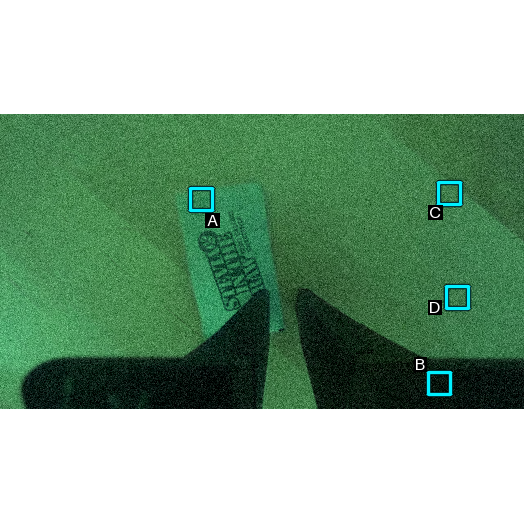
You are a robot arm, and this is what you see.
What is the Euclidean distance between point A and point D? 9.8 cm
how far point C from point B 7.7 cm
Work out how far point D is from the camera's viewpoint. 9.3 cm
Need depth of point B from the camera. 3.5 cm
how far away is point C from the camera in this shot 8.8 cm
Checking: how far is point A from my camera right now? 9.7 cm
